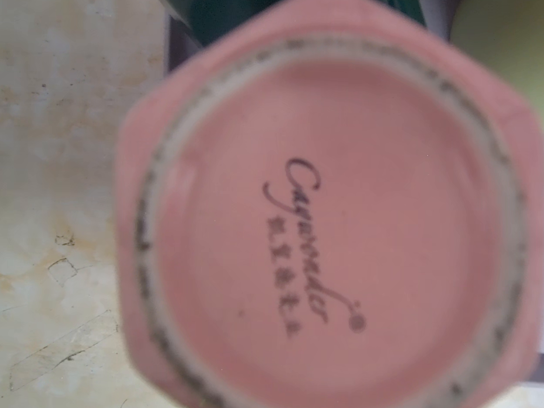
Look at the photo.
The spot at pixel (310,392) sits 2 in from the camera.
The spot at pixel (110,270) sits 7 in from the camera.
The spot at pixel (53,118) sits 7 in from the camera.
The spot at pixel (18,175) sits 7 in from the camera.
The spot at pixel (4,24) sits 7 in from the camera.
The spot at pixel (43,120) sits 7 in from the camera.
